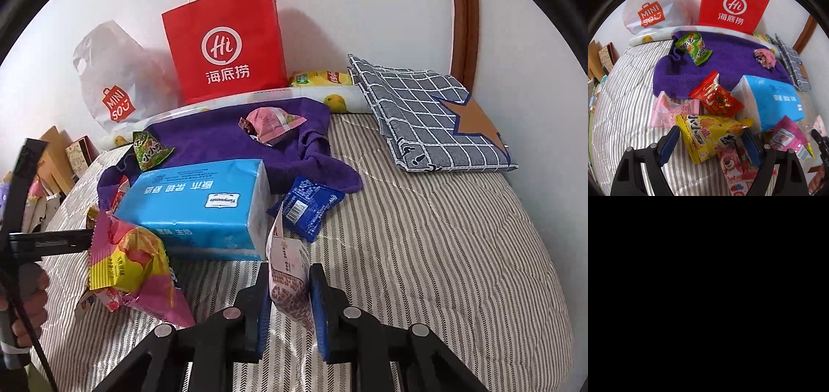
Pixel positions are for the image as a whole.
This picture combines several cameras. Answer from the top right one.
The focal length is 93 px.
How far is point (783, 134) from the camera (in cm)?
8.0
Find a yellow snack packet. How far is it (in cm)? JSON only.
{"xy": [708, 137], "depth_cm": 9.2}
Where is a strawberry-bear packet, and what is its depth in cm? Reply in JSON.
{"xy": [732, 164], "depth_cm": 9.5}
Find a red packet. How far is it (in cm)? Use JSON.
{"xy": [716, 96], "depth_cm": 12.5}
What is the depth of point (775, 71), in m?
0.237
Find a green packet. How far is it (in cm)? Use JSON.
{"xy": [695, 46], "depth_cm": 16.6}
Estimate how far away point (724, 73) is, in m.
0.194
